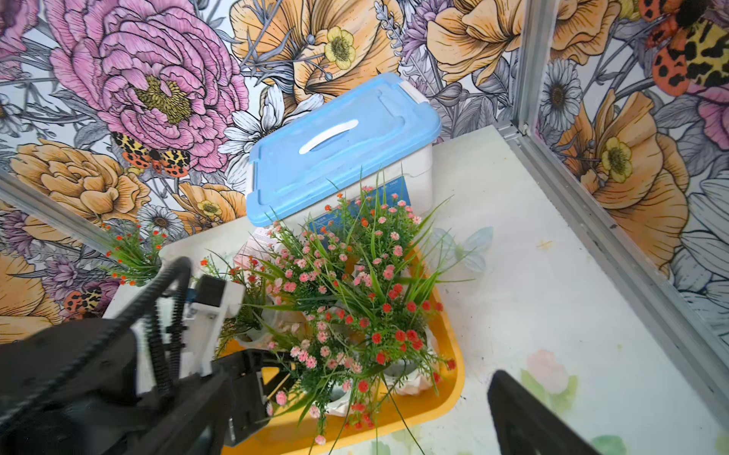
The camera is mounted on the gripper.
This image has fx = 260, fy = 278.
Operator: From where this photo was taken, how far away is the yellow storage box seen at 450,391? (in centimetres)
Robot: 26.6 centimetres.
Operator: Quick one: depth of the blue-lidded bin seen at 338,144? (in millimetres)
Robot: 400 millimetres.
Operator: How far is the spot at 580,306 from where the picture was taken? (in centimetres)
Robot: 34.3 centimetres.
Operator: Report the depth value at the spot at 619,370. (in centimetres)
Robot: 29.5 centimetres.
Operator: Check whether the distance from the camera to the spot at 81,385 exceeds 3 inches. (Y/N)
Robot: Y.
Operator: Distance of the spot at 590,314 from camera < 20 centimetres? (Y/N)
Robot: N.
